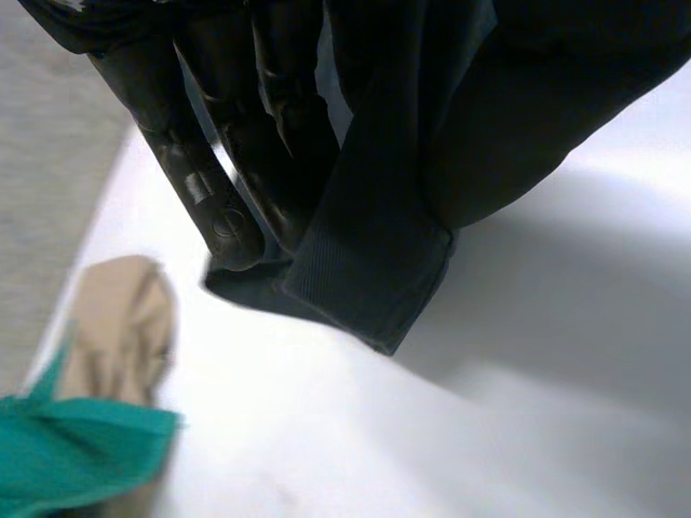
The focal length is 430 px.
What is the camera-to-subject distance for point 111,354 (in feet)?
1.094

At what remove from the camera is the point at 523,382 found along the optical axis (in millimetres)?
168

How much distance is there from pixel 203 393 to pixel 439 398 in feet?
0.583

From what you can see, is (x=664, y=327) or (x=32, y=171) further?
(x=32, y=171)

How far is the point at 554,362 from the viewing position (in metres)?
0.164

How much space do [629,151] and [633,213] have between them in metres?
0.028

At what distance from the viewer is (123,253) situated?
0.495 m

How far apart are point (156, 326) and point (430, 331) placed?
0.825 ft

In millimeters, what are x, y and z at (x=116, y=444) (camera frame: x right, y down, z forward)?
(-162, 128, 295)

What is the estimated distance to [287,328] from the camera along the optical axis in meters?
0.257

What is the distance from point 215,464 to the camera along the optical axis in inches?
10.27

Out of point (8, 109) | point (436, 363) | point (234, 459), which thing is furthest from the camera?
point (8, 109)

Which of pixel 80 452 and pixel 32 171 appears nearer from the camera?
pixel 80 452

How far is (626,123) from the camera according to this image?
17.7 centimetres

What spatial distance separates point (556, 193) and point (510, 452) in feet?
0.358

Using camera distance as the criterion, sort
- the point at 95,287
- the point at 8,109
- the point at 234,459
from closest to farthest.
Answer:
the point at 234,459 → the point at 95,287 → the point at 8,109

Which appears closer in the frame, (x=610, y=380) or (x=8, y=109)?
(x=610, y=380)

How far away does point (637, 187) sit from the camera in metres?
0.167

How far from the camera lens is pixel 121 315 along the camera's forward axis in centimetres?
38.0

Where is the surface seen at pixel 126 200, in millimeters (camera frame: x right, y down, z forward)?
(-290, -83, 557)

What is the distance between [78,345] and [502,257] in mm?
332

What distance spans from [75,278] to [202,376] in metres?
0.446

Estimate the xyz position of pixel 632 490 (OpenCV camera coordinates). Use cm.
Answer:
(9.5, 7.6, 14.0)
